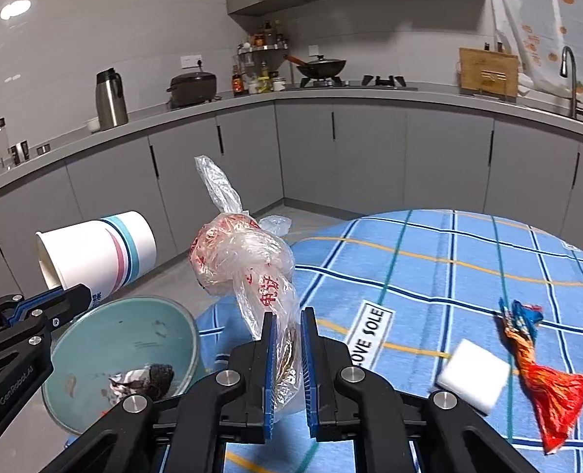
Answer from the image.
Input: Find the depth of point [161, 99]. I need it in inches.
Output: Roughly 67.1 inches
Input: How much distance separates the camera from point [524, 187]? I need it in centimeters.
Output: Roughly 104.3 centimeters
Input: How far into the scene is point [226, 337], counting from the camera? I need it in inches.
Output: Roughly 11.6 inches
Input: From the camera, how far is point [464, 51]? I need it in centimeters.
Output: Roughly 124.9 centimeters
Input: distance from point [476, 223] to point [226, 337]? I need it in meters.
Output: Roughly 0.431 meters
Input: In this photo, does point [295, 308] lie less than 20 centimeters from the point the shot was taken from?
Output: Yes
